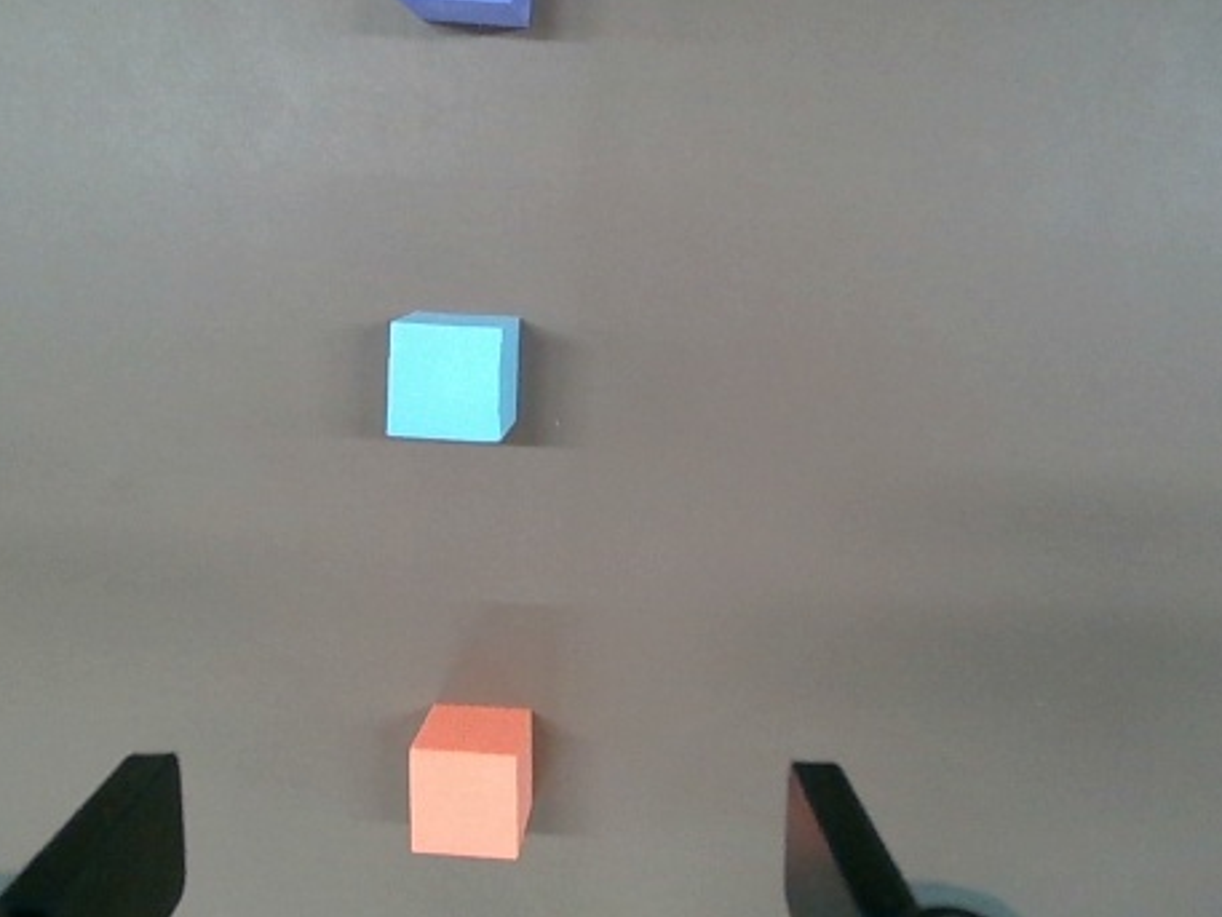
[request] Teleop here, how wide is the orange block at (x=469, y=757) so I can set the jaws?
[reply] 0.067m.
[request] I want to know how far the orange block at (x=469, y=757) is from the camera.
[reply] 0.567m.
